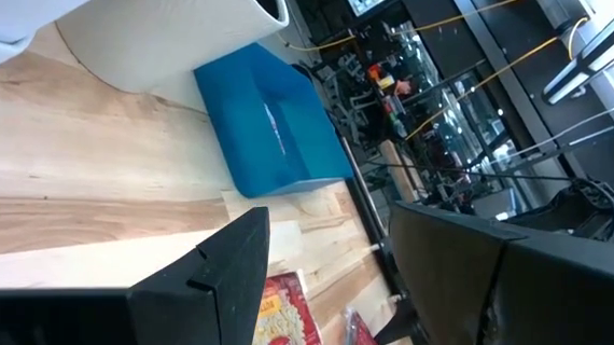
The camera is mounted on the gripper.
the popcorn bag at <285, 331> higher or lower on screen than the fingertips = lower
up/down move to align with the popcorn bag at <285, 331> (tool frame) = 19.5 cm down
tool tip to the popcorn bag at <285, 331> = 24.2 cm
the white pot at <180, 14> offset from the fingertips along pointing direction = 14.2 cm
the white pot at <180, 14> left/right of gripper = left
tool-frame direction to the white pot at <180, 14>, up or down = up
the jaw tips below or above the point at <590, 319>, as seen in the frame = above
